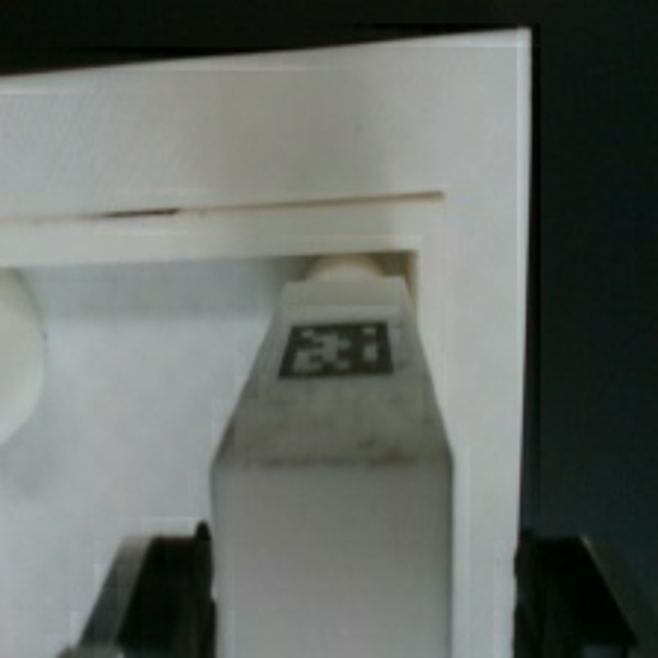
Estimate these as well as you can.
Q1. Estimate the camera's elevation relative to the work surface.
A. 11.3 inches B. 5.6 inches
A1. B. 5.6 inches

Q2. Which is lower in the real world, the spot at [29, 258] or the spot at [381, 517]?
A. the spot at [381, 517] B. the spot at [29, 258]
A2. B. the spot at [29, 258]

